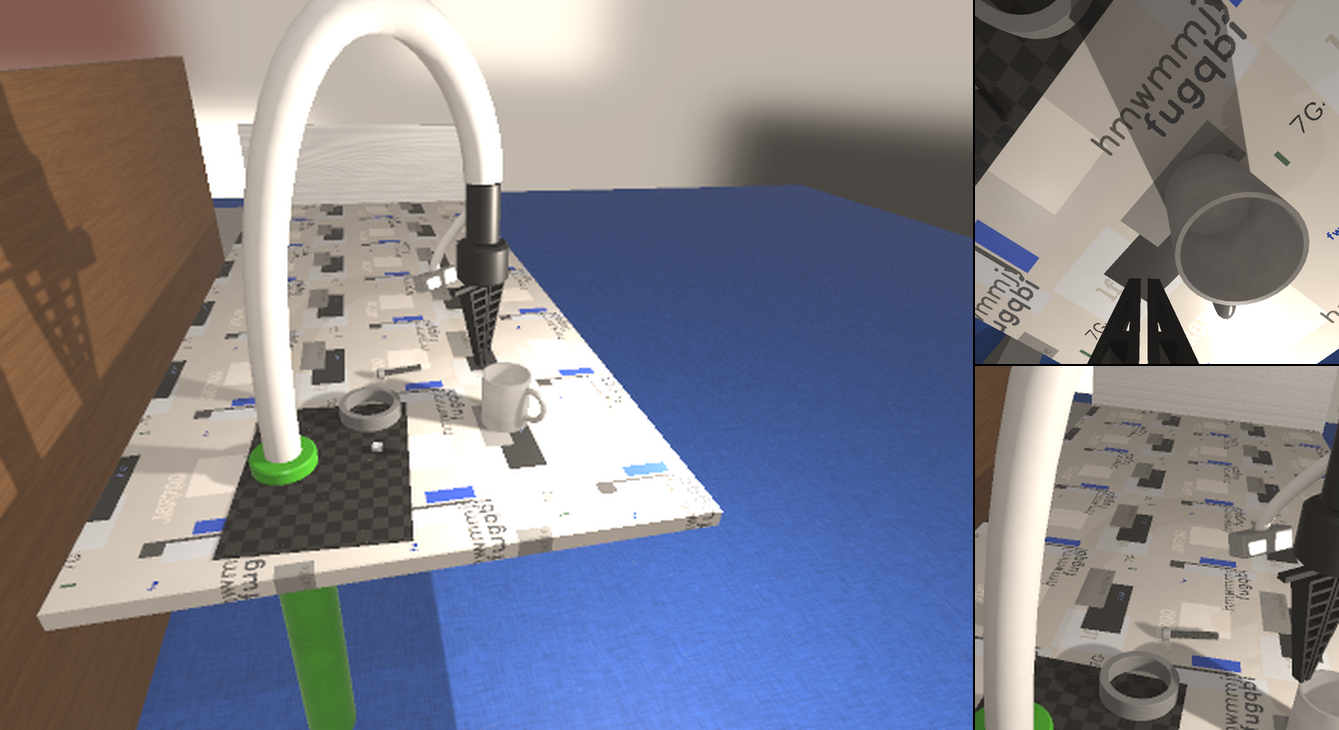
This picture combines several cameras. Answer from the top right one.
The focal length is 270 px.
- Please determine how far apart the mug at (1231, 233) and point (1063, 357) are. Roughly is fine.
- 234 mm
- How far away from the viewer does the mug at (1231, 233) sit? Roughly is fine.
- 234 mm
- Length of the straight line joining point (1265, 342) and point (1069, 147)? Roughly is fine.
- 285 mm
- Next: depth of point (1265, 342) minus depth of point (1069, 147). Roughly is fine.
- 80 mm
- Guess how far point (1128, 113) is from the lens. Roughly is fine.
- 209 mm
- Point (1292, 330) is it farther from camera than point (1006, 354)?
- no
- If I'm looking through this camera, how far away is point (1063, 357)? Roughly is fine.
- 294 mm
- Judge whether point (1248, 28) lies more than 90 mm away from the camera.
- yes
